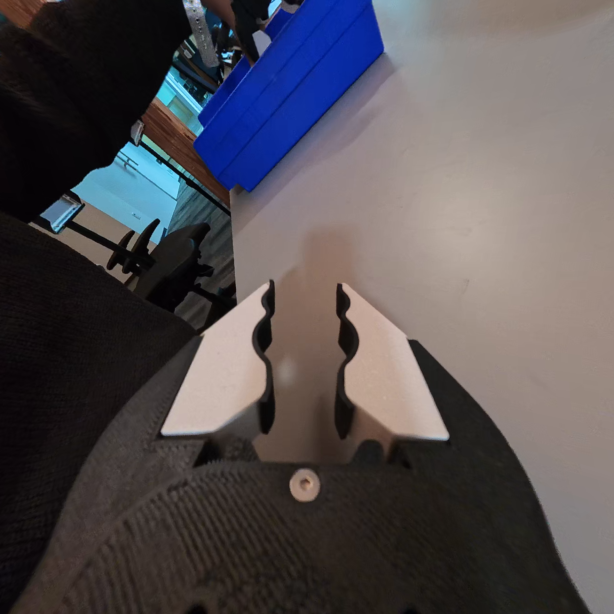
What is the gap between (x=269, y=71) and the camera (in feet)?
1.046

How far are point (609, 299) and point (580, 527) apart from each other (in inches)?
3.33

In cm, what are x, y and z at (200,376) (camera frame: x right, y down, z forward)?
(-3.2, 2.1, 7.7)

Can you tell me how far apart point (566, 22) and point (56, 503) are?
0.490m

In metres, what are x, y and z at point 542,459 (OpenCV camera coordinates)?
(0.088, 0.057, 0.096)

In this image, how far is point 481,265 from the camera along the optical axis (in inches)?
5.58

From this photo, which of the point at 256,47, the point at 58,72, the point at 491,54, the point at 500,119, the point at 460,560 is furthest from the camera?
the point at 256,47

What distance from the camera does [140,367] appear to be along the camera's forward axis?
0.271 metres

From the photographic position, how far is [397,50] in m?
0.323

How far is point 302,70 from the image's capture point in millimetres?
329

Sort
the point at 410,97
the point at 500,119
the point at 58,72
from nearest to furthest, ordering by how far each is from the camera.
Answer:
the point at 500,119 < the point at 410,97 < the point at 58,72

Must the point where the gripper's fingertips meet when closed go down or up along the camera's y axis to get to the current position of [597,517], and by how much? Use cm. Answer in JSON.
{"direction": "down", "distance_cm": 8.2}

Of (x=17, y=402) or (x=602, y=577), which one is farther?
(x=17, y=402)

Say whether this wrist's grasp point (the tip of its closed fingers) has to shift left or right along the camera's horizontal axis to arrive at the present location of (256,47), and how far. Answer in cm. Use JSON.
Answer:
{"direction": "left", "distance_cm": 6.8}

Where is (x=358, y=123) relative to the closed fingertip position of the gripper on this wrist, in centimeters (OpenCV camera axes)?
(6.0, -19.9, 14.7)

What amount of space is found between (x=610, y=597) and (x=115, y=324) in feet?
1.200

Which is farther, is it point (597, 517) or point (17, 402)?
point (17, 402)

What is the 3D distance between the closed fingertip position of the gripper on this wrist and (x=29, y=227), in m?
0.315

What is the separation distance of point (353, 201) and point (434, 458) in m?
0.226

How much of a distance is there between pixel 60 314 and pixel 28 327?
0.028 m

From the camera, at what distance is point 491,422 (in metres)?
0.065

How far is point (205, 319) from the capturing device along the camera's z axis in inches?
69.54

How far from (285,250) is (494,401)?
22.1 centimetres

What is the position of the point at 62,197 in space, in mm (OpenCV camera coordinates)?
(-784, -351, 826)

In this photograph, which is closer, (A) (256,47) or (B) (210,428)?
(B) (210,428)

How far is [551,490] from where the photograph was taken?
3.60 inches

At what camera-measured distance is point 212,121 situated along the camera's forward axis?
33.6 cm
